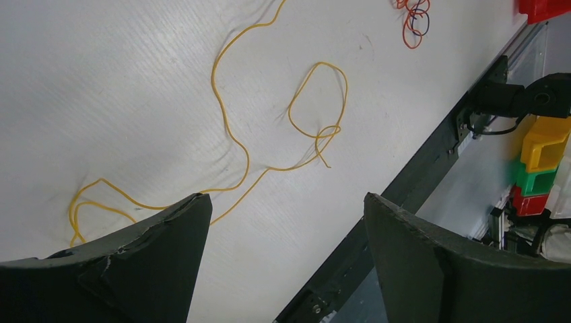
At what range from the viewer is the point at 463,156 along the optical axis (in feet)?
2.086

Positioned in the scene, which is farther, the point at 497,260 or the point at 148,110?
the point at 148,110

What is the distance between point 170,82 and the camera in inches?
9.57

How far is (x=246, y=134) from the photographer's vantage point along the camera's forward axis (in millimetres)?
301

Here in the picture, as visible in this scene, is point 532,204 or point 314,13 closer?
point 314,13

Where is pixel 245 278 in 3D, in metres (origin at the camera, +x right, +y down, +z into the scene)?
(-0.055, 0.142, 0.364)

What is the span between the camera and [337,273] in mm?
482

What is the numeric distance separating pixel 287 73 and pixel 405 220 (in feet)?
0.780

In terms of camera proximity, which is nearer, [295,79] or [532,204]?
[295,79]

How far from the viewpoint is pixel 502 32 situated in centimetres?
56.0

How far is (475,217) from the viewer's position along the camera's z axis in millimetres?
818

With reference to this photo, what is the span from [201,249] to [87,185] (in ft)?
0.504

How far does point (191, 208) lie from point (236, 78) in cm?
18.3

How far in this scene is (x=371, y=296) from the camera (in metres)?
0.584

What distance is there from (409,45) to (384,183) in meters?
0.212

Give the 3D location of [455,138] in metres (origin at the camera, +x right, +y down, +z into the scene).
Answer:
(0.333, -0.051, 0.583)

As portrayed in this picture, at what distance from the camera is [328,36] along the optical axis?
12.68 inches
